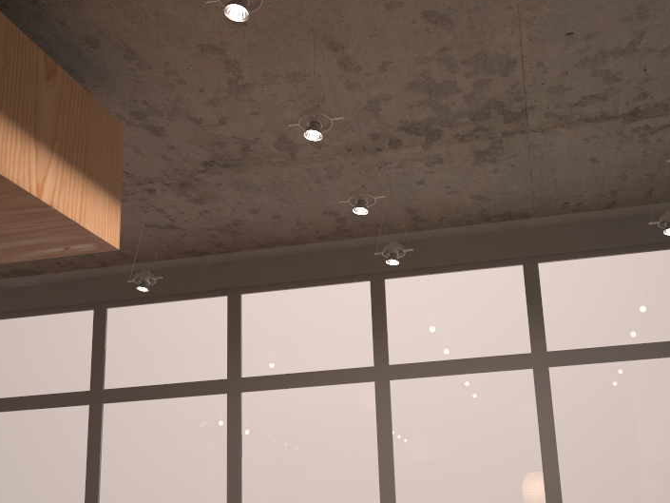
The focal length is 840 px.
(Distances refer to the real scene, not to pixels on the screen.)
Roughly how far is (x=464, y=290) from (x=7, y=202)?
3168mm

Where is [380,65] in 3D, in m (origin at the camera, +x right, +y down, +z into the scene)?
(0.20, -0.81, 3.72)

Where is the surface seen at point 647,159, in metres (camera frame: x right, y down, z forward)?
(1.77, -0.52, 4.70)

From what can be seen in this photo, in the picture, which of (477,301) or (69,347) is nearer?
(477,301)

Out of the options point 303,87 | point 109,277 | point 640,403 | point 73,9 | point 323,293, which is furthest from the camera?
point 109,277

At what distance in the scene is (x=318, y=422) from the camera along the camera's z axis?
17.9ft

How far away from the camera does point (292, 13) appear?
3.36m

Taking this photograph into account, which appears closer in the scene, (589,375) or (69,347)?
(589,375)

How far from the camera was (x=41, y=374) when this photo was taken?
6.07 metres

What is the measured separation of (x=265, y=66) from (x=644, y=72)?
1.72m

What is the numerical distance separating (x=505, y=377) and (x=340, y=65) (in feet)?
8.01

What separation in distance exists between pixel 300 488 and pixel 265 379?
76cm

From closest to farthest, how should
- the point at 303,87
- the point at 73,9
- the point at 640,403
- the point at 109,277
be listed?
the point at 73,9 < the point at 303,87 < the point at 640,403 < the point at 109,277

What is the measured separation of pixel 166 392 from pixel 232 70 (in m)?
2.78

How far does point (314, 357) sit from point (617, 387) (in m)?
1.96

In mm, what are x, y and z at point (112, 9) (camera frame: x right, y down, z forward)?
(-846, -922, 3315)

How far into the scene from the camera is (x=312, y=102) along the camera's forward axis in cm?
402

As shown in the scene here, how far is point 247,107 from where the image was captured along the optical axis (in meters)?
4.06

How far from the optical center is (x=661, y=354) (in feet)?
16.5

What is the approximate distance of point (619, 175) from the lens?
4.90 metres

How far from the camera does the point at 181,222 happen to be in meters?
5.42

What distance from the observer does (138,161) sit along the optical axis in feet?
15.0

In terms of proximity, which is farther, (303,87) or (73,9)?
(303,87)
